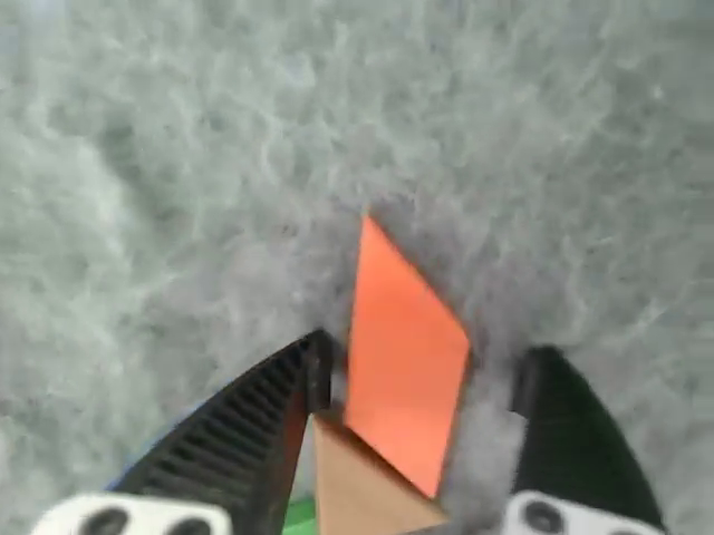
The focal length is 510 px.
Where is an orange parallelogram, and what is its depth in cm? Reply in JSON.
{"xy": [407, 342], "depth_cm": 11.0}
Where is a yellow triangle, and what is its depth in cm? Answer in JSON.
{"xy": [365, 496], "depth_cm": 12.6}
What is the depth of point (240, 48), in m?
0.090
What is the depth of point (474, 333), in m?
0.113
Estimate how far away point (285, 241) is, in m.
0.105
